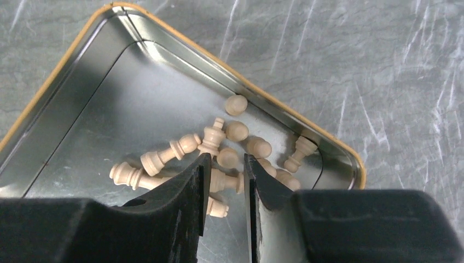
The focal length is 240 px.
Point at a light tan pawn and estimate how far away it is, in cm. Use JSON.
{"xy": [154, 159], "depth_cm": 16.4}
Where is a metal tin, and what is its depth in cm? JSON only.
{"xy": [137, 87], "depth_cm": 17.6}
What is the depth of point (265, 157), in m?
0.174
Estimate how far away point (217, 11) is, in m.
0.189
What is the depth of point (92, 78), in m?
0.156
